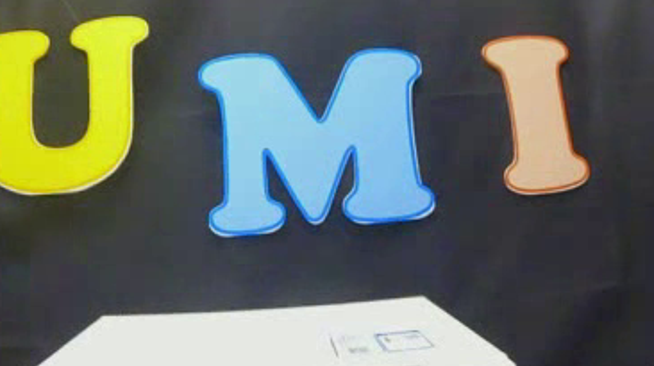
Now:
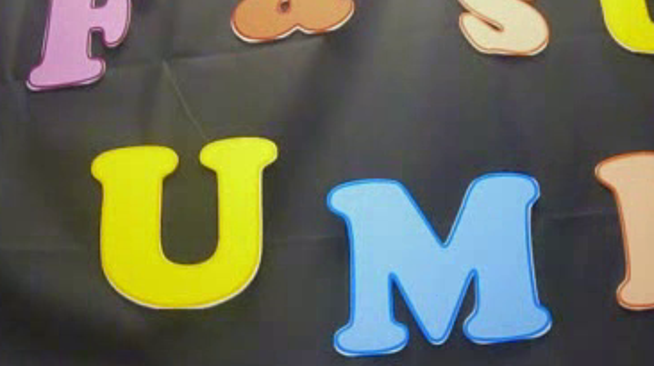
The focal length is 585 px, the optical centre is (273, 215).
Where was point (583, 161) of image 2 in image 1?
[469, 41]
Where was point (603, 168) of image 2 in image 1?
[490, 49]
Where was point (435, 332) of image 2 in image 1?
[313, 211]
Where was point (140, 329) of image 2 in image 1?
[14, 216]
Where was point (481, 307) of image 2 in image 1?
[361, 186]
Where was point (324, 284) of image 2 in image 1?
[197, 162]
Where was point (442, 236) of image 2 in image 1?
[318, 111]
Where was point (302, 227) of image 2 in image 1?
[174, 104]
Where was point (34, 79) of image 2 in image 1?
out of view
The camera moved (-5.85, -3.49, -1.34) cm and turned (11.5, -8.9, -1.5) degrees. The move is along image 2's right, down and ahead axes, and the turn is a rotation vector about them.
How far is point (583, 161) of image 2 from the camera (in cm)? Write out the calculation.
In image 1: (469, 41)
Lens distortion: too large to triangulate
Depth by eye ≈ 88.7 cm
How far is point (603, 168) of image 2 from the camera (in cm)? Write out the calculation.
In image 1: (490, 49)
Lens distortion: too large to triangulate
Depth by eye ≈ 87.4 cm
